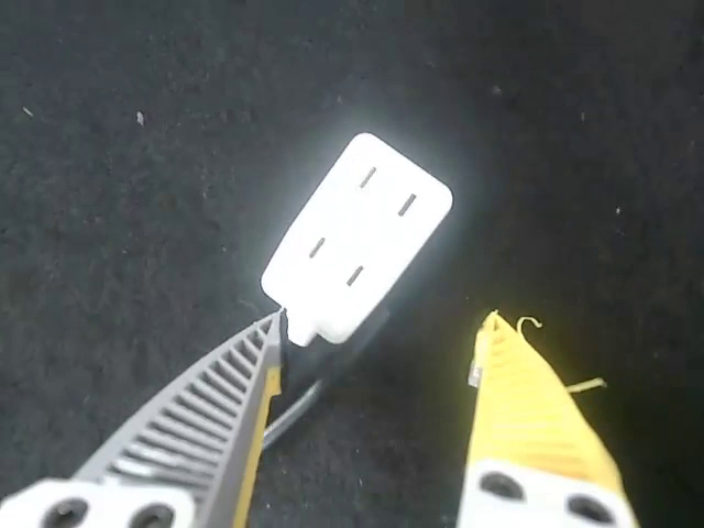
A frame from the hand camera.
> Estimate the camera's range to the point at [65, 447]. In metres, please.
0.147 metres
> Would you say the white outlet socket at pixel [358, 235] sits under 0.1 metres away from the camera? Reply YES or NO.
NO
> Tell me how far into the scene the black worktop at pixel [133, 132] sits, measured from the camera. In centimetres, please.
15.5 centimetres
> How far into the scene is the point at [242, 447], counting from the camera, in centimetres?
9.1 centimetres
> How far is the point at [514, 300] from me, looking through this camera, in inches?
5.5 inches
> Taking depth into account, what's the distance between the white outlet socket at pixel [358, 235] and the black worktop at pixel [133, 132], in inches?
3.1 inches
